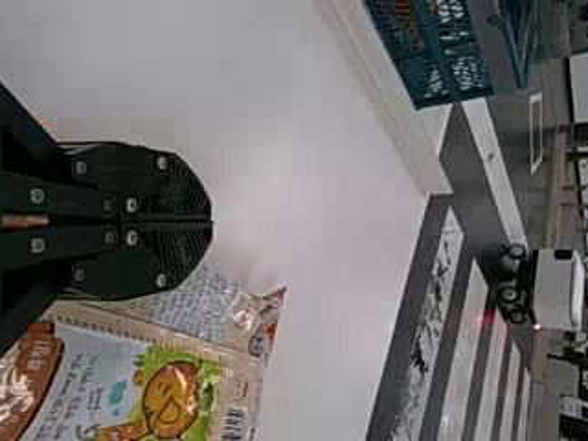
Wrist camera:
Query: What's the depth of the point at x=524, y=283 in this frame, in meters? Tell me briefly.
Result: The distance between the lens and the point at x=524, y=283 is 3.89 meters.
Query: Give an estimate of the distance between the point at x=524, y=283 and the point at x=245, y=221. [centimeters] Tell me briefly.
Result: The estimated distance from the point at x=245, y=221 to the point at x=524, y=283 is 434 centimeters.
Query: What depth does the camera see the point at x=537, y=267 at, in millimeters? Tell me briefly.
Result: The distance between the lens and the point at x=537, y=267 is 3832 millimeters.
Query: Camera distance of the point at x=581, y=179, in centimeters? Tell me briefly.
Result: The point at x=581, y=179 sits 745 centimeters from the camera.
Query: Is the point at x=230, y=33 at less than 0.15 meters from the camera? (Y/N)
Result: N
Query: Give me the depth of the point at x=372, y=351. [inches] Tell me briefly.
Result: Along the camera's viewing axis, the point at x=372, y=351 is 20 inches out.
